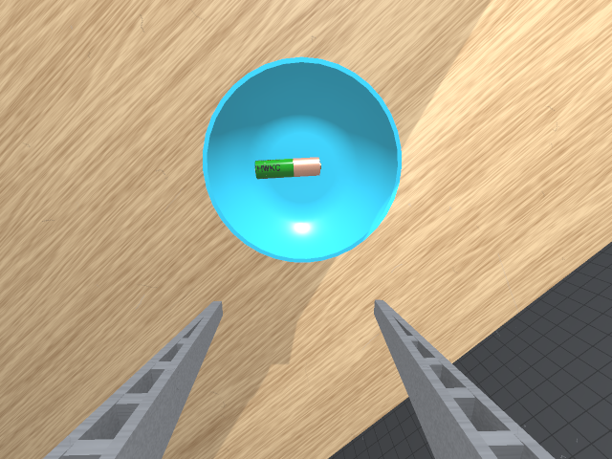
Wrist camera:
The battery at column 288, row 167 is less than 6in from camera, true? nope
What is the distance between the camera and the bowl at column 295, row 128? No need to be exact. About 8in from the camera.
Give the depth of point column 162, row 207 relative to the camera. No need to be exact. Estimated at 9in.
